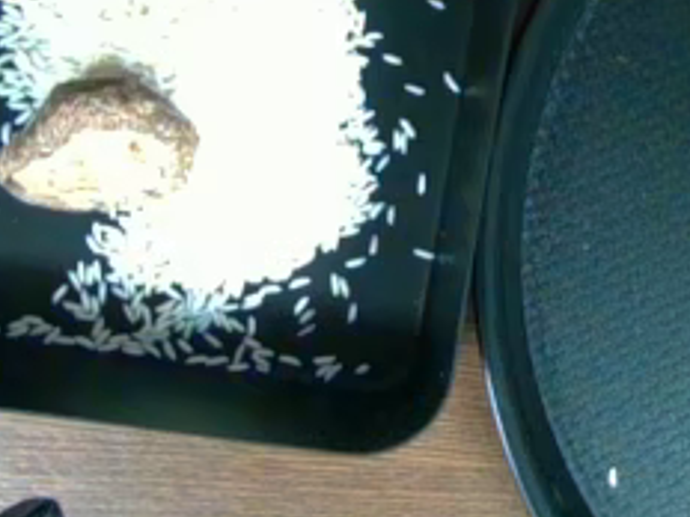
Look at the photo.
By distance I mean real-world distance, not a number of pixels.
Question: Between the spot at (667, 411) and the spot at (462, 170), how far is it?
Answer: 10.5 cm.

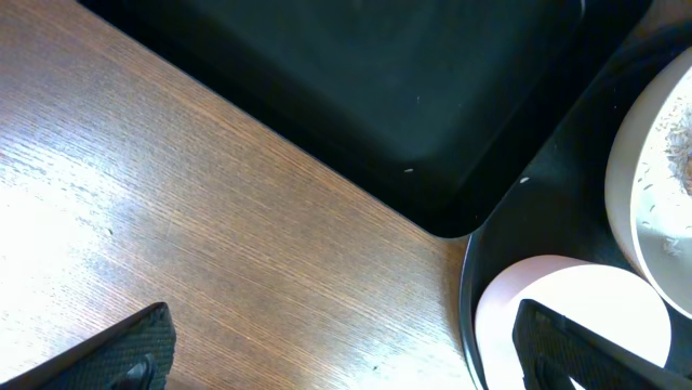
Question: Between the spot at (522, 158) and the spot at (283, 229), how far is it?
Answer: 16.4 cm.

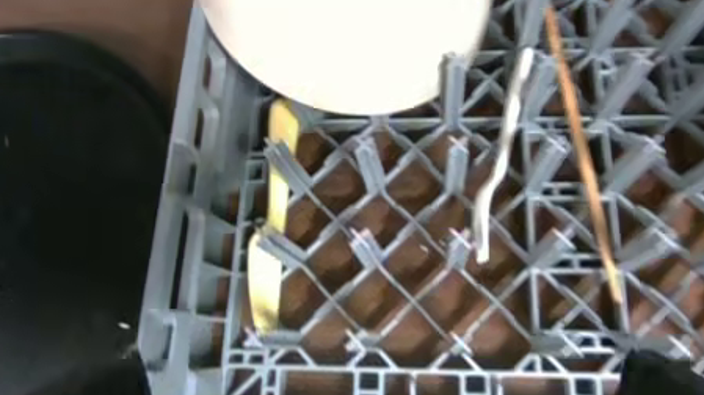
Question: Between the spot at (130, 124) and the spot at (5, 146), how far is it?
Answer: 11.0 cm.

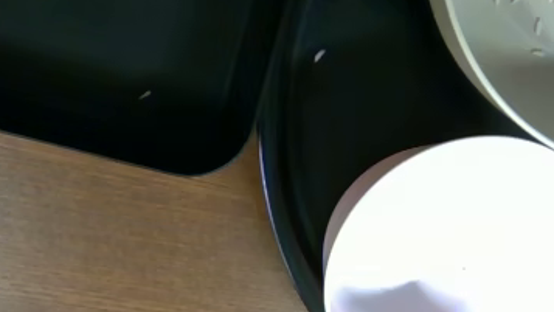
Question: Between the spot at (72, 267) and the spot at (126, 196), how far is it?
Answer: 4.7 cm.

